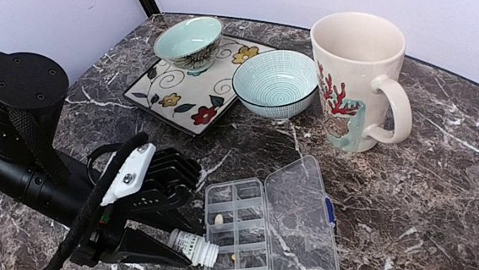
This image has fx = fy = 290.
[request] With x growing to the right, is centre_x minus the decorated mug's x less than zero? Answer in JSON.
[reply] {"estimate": "yes"}
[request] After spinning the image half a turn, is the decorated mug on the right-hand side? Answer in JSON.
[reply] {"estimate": "no"}
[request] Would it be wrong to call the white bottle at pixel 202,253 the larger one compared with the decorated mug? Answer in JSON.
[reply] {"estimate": "yes"}
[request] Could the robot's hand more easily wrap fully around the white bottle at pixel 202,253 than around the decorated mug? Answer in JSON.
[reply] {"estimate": "yes"}
